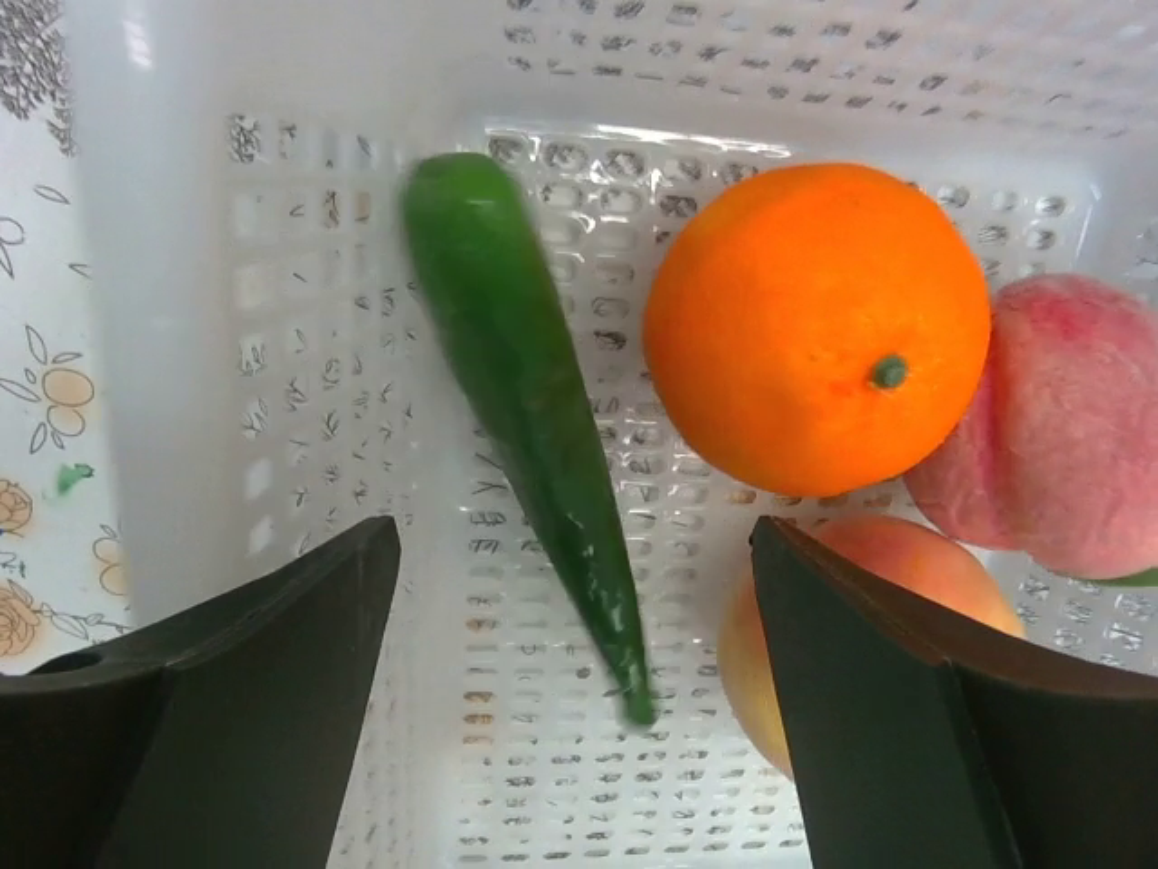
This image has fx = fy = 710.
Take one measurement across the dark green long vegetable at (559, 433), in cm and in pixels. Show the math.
Actual size ≈ 2.5 cm
Edges: (499, 455), (594, 422)
Size in the image = √((594 − 499)² + (455 − 422)²) = 101 px
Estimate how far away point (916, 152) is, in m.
0.197
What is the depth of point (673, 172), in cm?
19.1
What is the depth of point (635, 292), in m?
0.201
